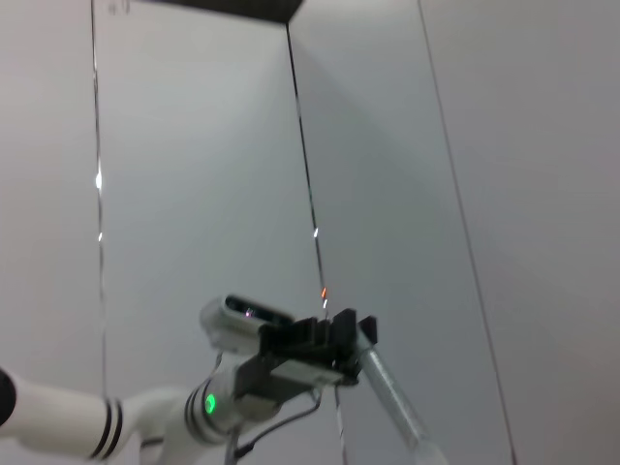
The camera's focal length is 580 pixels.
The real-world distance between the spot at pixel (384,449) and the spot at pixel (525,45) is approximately 63.2 cm.
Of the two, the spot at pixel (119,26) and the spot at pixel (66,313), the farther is the spot at pixel (119,26).
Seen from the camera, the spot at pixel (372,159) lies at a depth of 100.9 cm.
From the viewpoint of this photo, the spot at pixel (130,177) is 106.7 cm away.
